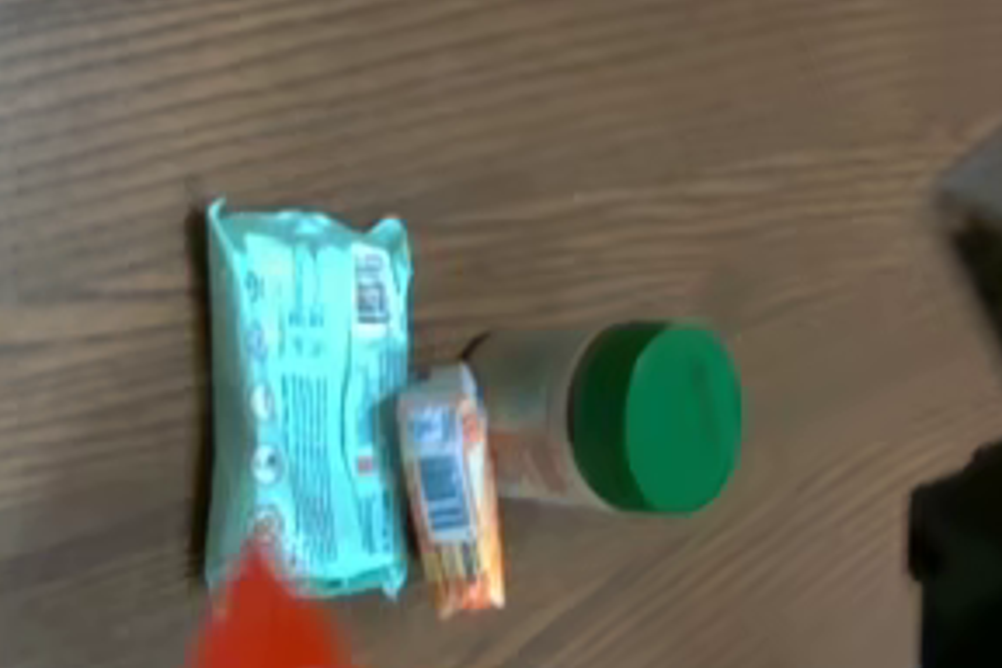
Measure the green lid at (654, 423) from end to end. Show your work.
True size ~ 6.0 cm
Edges: (654, 325), (654, 509)
Size in pixels = 509 - 325 = 184 px
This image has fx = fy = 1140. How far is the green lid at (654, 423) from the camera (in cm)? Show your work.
Distance = focal length * true size / size in pixels = 1140 * 6.0 / 184 = 37.2 cm
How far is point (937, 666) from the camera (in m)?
0.141
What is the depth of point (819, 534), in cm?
59.3
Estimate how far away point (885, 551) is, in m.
0.637
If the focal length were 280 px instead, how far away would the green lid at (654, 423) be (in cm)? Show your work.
Distance = focal length * true size / size in pixels = 280 * 6.0 / 184 = 9.1 cm
